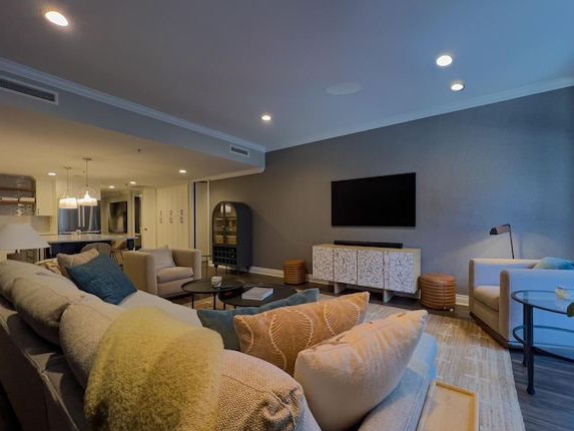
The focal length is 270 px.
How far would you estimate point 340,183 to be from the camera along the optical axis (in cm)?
478

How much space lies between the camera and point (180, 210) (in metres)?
7.73

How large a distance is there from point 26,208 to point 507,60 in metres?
9.96

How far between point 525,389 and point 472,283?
1368 mm

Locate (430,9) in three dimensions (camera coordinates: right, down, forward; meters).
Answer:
(1.06, -1.52, 2.04)

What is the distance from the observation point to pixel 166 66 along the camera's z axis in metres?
2.80

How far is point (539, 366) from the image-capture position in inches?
80.6

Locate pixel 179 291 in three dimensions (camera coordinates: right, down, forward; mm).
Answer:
(-1525, 1093, 3968)

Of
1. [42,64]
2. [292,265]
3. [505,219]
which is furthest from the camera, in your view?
[292,265]

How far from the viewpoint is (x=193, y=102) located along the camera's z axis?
3.59 meters

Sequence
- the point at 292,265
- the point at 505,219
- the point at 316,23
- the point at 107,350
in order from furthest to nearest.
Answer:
the point at 292,265 > the point at 505,219 > the point at 316,23 > the point at 107,350

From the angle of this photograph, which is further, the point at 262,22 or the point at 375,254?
the point at 375,254

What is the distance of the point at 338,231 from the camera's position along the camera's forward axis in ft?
15.9

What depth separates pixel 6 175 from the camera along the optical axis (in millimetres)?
6893

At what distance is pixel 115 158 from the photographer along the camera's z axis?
4.97 metres

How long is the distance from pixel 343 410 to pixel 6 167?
25.9ft

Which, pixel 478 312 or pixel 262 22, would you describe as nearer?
pixel 262 22

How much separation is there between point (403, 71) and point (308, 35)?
3.83 feet

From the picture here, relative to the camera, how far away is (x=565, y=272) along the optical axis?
216 centimetres

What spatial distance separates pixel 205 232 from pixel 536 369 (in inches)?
268

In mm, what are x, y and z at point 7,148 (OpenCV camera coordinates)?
(-4192, -991, 4358)

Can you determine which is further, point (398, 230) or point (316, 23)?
point (398, 230)

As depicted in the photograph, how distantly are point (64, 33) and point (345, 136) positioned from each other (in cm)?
371
